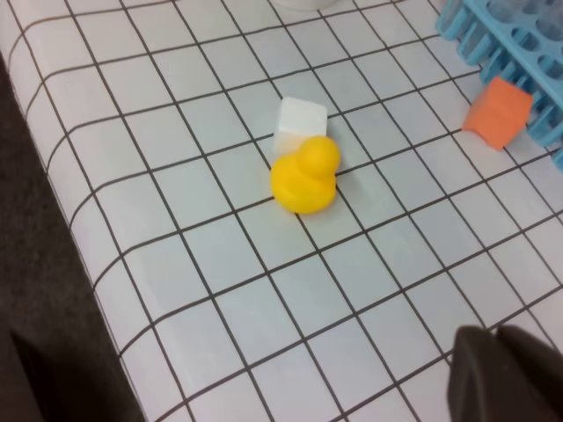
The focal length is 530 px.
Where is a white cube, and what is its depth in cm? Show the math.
Location: (299, 121)
Edge pixels: (277, 125), (326, 128)
Size in pixels = sqrt((326 - 277)**2 + (128 - 125)**2) = 49 px
Physical size ~ 3.4 cm
Distance from the camera = focal length * physical size / size in pixels = 530 * 3.4 / 49 = 36.8 cm
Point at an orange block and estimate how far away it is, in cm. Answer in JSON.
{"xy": [499, 111], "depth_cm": 41.4}
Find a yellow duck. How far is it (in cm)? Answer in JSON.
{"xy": [307, 176], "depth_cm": 34.5}
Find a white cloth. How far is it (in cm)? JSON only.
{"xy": [221, 281], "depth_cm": 32.6}
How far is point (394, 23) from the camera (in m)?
0.476
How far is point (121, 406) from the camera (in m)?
0.949
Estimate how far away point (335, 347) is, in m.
0.326
